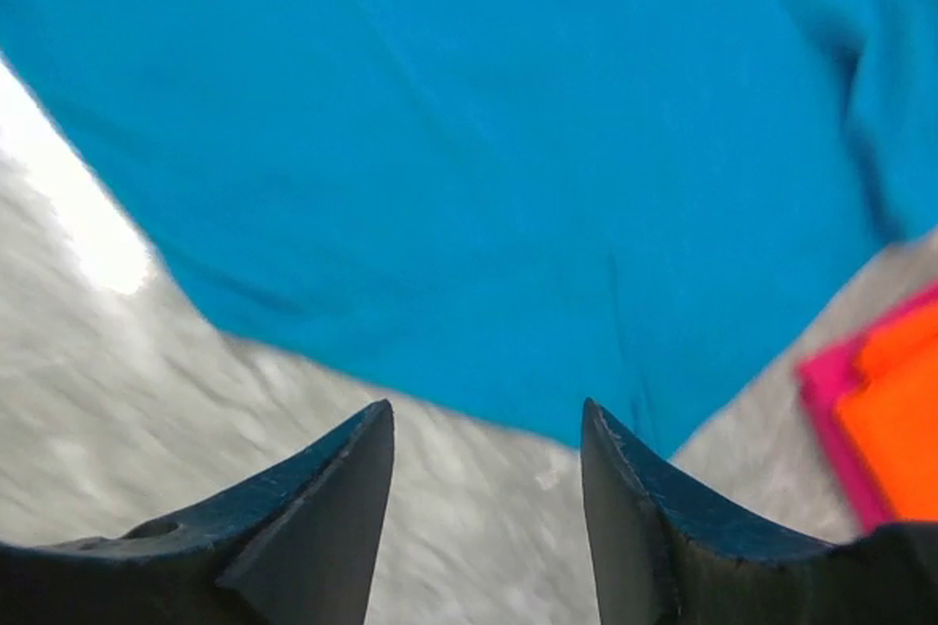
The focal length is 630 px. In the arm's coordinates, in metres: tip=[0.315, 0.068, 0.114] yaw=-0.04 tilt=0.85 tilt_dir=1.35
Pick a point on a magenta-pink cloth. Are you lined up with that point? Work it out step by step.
Magenta-pink cloth: pixel (829, 376)
Where the gripper would land, going straight down: (443, 375)
Offset right in the picture ≈ 0.168 m
Offset up in the picture ≈ -0.002 m
Picture right, in the arm's axes = (cos(yaw), sin(yaw)) = (cos(-0.04), sin(-0.04)) = (0.999, -0.040)
Picture up, in the arm's axes = (-sin(yaw), cos(yaw)) = (0.040, 0.999)
Move = offset right × picture right + offset up × picture up = 0.168 × (0.999, -0.040) + (-0.002) × (0.040, 0.999) = (0.168, -0.009) m
Goal = tip + move = (0.315, 0.068) + (0.168, -0.009) = (0.483, 0.059) m
Distance to move = √(0.168² + (-0.009)²) = 0.168 m
Lined up (within 0.02 m)? 0.168 ≥ 0.02, so no
